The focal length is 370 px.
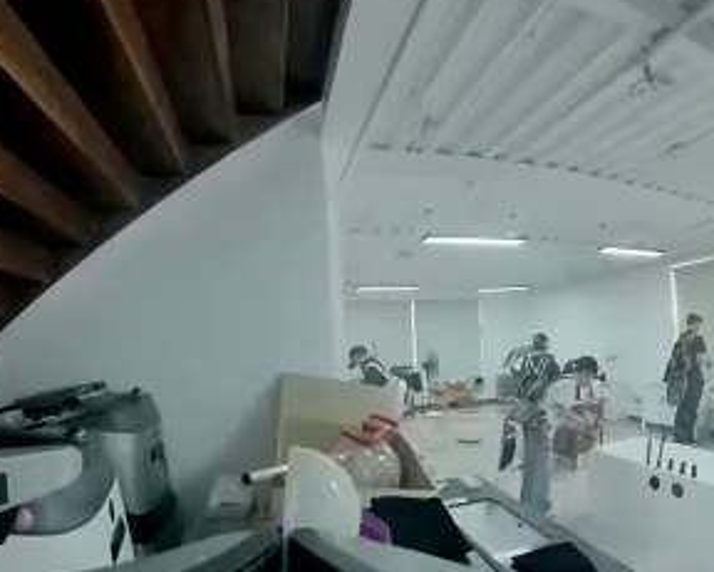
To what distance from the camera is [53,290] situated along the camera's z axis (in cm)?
140.8

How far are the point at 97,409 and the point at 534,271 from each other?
487.6 centimetres

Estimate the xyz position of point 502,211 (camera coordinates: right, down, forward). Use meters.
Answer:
(1.439, -0.750, 3.732)

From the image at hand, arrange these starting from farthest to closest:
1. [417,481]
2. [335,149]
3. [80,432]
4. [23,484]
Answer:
[335,149], [417,481], [80,432], [23,484]

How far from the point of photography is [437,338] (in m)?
5.00

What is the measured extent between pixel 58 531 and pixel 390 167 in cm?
258.2

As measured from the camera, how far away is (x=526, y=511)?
1.33m

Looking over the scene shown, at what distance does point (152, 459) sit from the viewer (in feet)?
3.64

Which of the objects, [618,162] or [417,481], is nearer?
[417,481]

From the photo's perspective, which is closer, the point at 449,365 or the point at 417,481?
the point at 417,481

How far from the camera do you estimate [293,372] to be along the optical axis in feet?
5.53

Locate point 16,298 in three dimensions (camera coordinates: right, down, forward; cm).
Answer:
(-156.7, 0.3, 132.4)

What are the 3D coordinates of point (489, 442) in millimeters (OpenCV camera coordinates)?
(1645, 1823, 4235)

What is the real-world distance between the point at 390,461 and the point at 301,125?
1594mm

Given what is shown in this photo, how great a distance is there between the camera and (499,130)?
2.38 meters

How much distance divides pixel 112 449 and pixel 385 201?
295.9cm

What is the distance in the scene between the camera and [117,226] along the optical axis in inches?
59.17

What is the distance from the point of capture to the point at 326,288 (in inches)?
70.31

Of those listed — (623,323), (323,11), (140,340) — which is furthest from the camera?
(623,323)

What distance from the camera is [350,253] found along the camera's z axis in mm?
4307

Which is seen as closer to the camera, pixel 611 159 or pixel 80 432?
pixel 80 432

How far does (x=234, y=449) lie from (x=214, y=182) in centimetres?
126.0

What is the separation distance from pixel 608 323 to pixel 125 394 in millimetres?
5709
